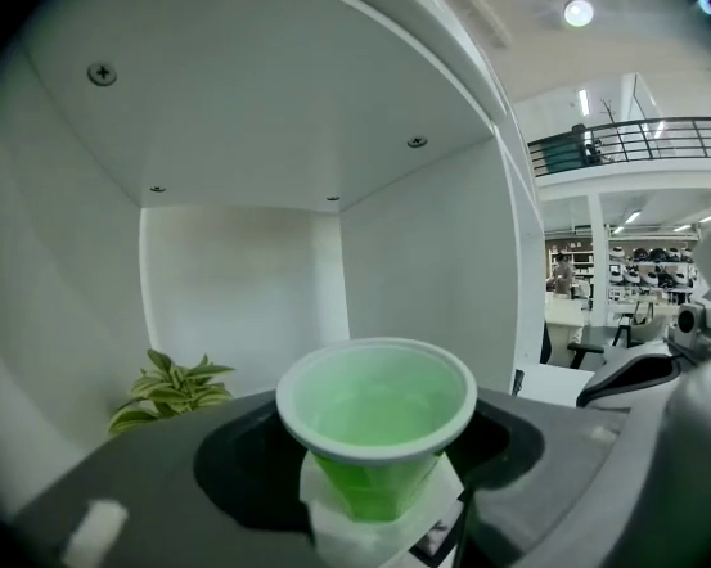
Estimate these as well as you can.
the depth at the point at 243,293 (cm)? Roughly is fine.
26

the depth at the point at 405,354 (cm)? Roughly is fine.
11

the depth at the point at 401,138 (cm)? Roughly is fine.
11

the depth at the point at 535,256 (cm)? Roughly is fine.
53

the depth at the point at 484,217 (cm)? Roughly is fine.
11

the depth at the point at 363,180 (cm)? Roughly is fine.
17

